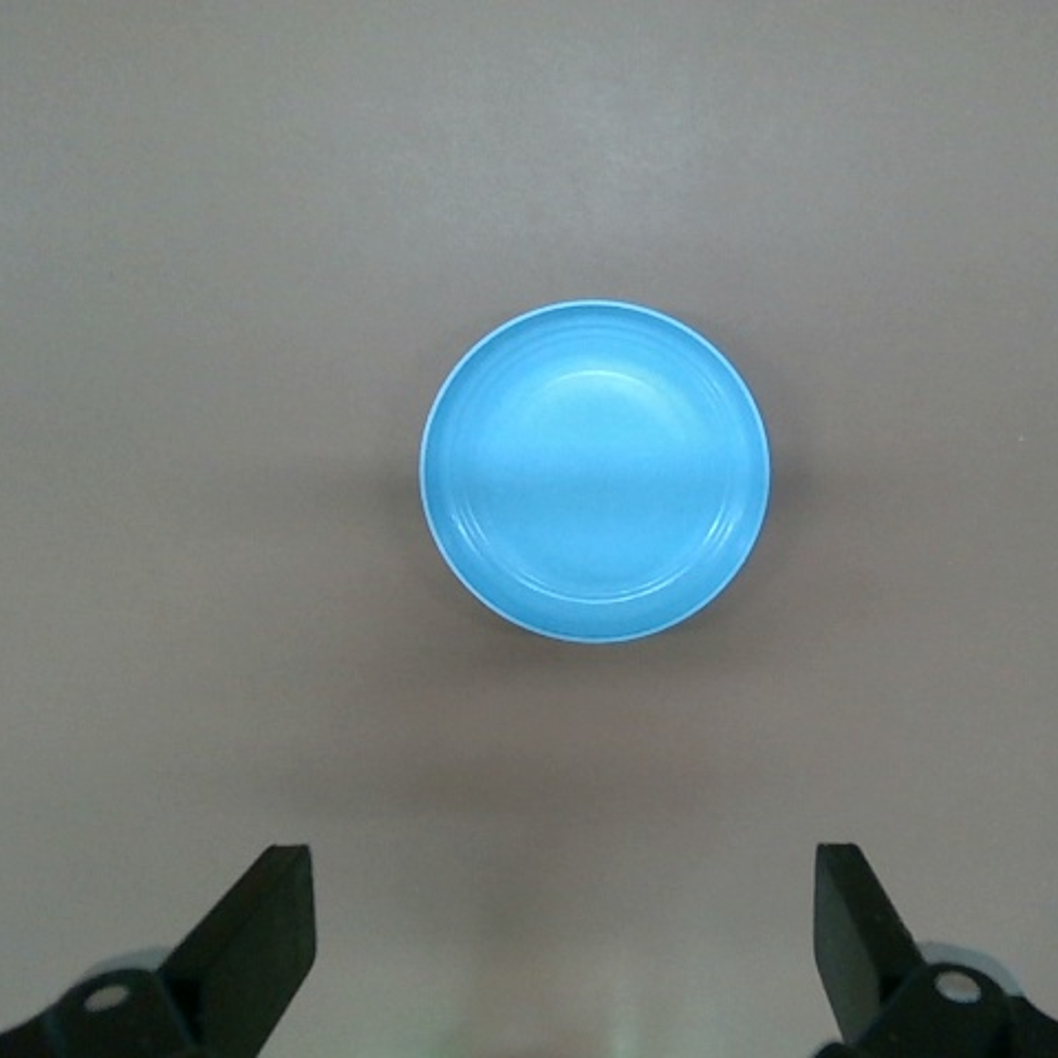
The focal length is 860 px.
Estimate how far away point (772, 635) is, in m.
0.539
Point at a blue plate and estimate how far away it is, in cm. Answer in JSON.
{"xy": [596, 450], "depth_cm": 49.7}
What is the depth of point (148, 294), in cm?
47.3
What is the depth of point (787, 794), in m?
0.571
